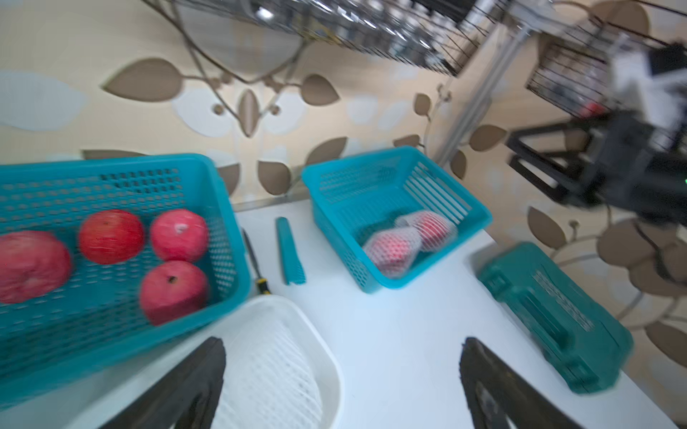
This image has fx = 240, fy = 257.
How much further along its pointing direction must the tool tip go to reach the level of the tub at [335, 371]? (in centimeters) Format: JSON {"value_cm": 11}
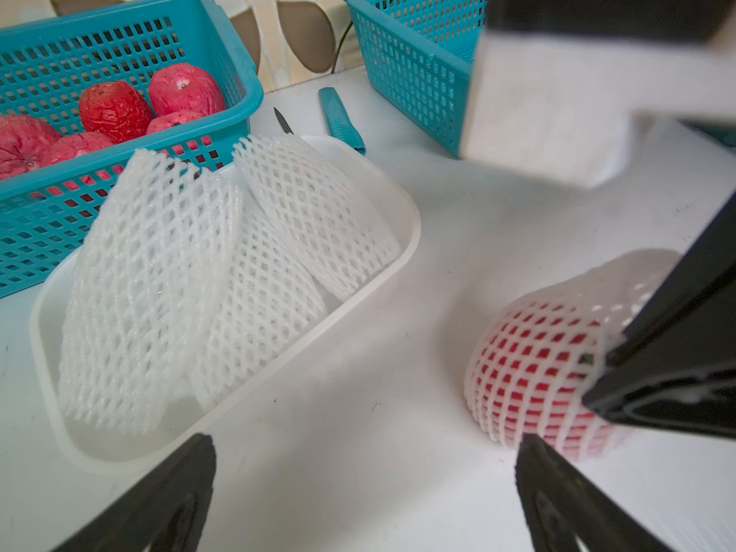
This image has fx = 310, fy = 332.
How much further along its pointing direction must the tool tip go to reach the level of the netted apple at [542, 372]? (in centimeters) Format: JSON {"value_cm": 5}
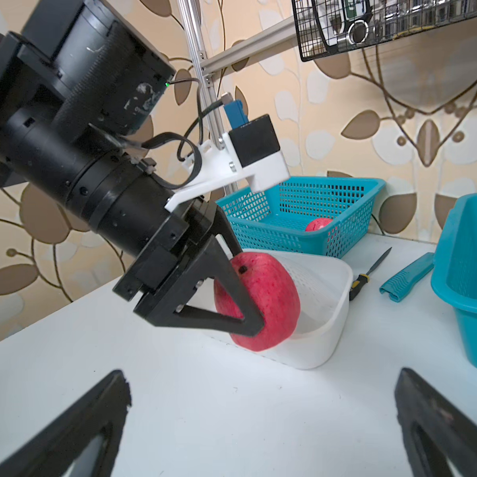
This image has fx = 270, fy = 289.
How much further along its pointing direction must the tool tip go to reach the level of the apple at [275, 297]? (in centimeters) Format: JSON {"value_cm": 11}
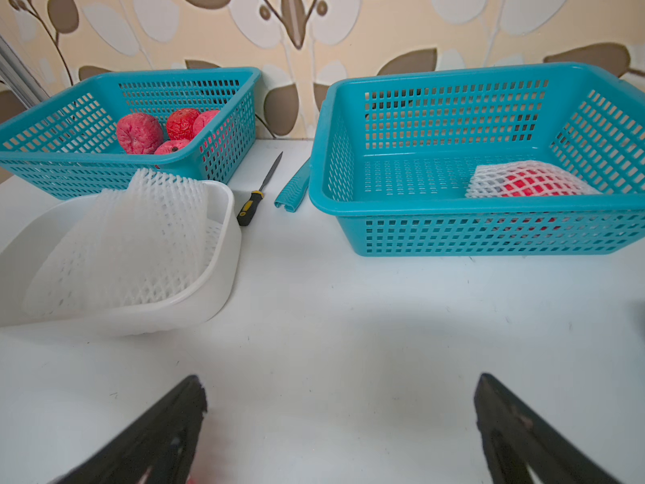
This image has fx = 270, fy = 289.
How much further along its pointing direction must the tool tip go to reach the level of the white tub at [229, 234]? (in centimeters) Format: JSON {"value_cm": 20}
